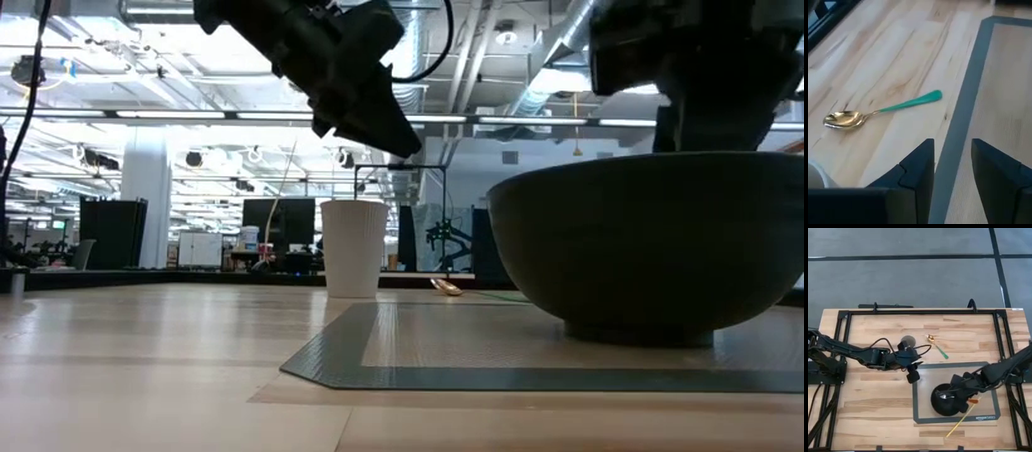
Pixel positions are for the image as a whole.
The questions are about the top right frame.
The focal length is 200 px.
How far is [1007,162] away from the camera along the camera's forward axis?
0.244 ft

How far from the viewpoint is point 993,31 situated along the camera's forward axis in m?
0.38

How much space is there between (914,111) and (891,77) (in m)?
0.08

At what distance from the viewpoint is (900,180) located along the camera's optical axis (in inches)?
2.47

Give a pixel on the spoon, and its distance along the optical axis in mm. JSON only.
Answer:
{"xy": [880, 112], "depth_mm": 305}

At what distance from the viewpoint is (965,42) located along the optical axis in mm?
368

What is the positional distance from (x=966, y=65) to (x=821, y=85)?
0.25 metres

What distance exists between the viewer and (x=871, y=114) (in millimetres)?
305

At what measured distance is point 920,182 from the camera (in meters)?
0.07

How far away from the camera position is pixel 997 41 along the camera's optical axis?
358 mm

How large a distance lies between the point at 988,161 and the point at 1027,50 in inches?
12.96

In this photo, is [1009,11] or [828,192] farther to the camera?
[1009,11]

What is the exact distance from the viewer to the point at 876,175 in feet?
0.83

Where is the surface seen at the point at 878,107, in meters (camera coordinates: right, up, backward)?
(-0.062, 0.006, -0.311)

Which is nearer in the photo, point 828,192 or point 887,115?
point 828,192

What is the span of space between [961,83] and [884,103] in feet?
0.41

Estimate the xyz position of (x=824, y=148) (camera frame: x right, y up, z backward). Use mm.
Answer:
(-130, -50, -285)

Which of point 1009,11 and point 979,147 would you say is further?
point 1009,11
